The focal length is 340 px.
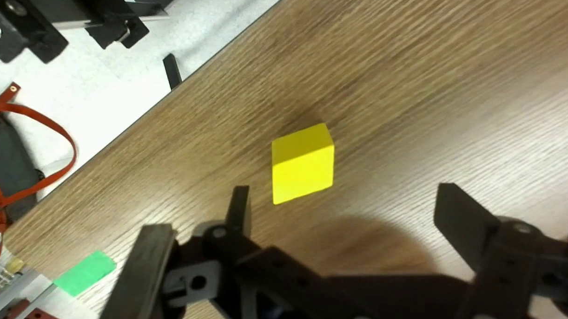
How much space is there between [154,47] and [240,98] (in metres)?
0.717

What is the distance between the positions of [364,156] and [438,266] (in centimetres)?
12.8

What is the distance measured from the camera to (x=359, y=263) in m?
0.288

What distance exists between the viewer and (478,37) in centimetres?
21.0

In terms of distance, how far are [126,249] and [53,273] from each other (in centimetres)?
7.0

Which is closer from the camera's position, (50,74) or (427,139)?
(427,139)

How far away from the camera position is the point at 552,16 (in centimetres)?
20.5

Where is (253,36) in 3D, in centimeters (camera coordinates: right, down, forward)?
(-1.9, -7.4, 20.6)

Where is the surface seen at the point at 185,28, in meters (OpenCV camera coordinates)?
(-0.237, -0.315, 0.821)

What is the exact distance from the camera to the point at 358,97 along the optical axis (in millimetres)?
225

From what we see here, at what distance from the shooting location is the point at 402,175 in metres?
0.252

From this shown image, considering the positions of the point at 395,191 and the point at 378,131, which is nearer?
the point at 378,131

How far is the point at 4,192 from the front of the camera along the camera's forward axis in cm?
93.0

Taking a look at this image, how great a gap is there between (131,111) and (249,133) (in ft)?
2.556

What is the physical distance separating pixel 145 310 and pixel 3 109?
3.435ft

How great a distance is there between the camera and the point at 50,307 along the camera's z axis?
1.045 meters

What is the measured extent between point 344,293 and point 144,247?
62mm

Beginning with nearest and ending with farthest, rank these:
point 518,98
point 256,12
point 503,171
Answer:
point 518,98 → point 503,171 → point 256,12

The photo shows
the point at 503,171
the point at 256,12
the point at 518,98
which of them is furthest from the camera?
the point at 256,12

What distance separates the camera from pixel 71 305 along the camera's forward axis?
1056mm

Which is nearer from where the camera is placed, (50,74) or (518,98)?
(518,98)

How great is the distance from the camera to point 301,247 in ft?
0.918

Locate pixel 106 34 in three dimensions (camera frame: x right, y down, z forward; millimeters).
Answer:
(-117, -83, 227)
